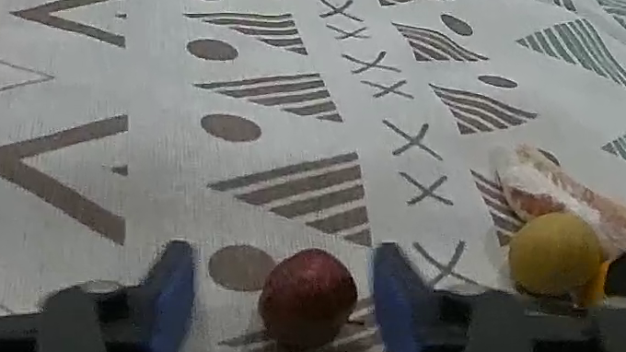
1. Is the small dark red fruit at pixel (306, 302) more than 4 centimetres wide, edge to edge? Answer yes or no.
no
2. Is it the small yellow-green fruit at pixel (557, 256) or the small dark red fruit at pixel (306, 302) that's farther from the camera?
the small yellow-green fruit
